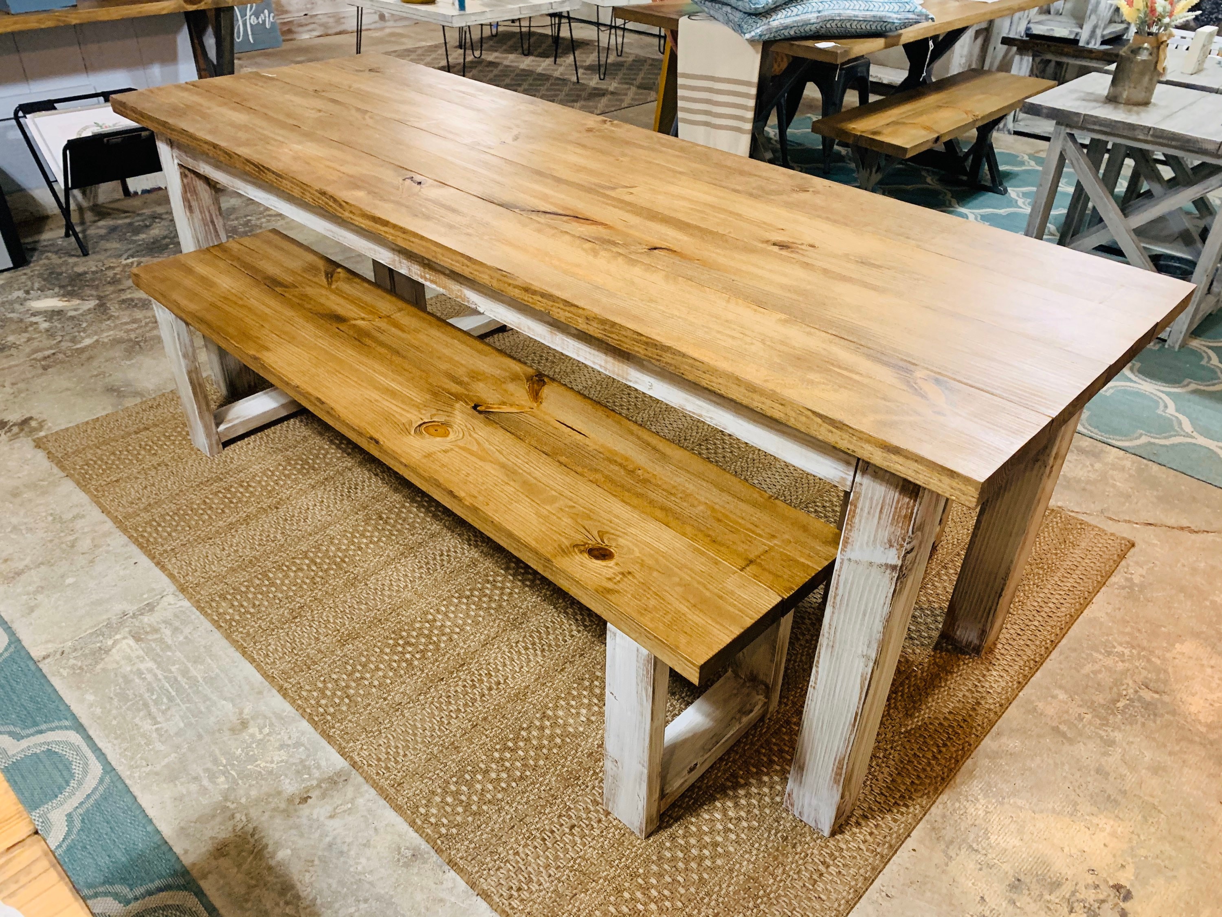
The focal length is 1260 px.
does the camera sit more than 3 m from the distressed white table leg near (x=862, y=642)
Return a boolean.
false

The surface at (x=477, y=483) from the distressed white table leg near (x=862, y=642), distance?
Just about 0.72 m.

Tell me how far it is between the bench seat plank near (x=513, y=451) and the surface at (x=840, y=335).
My estimate is 0.66 m.

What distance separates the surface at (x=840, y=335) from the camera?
Its depth is about 2.03 m.

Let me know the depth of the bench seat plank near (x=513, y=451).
2.35 m.

